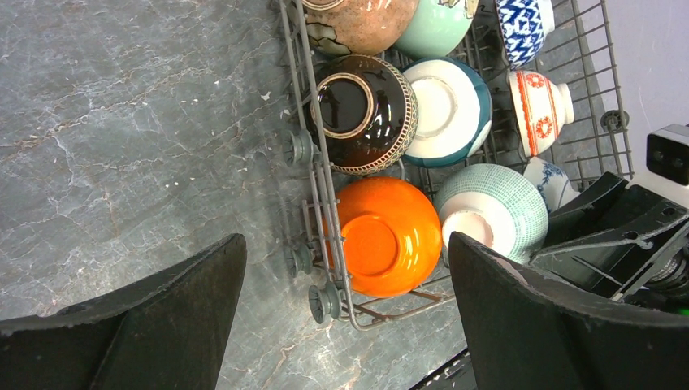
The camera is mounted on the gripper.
Q: Give the depth of the point at <159, 346> relative to the camera. Measure in mm.
A: 81 millimetres
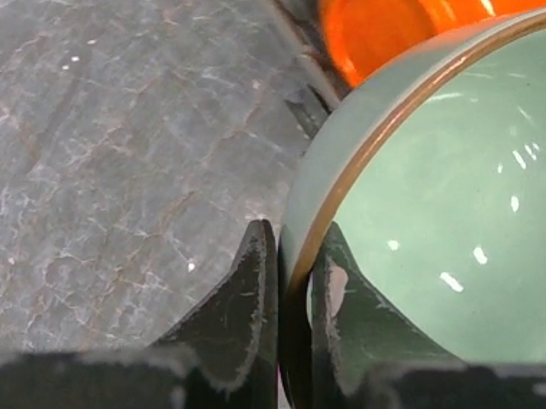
Q: Give the depth of the point at <193, 189> relative to the camera. Measure in mm.
A: 345 millimetres
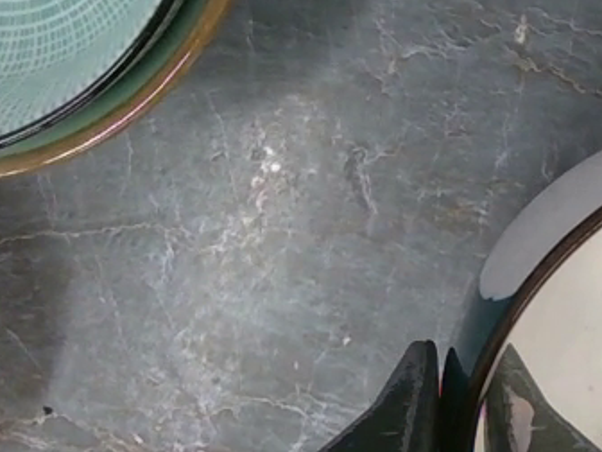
Q: Give the depth of the point at <429, 336> relative to the camera. Measure in mm.
A: 205 millimetres
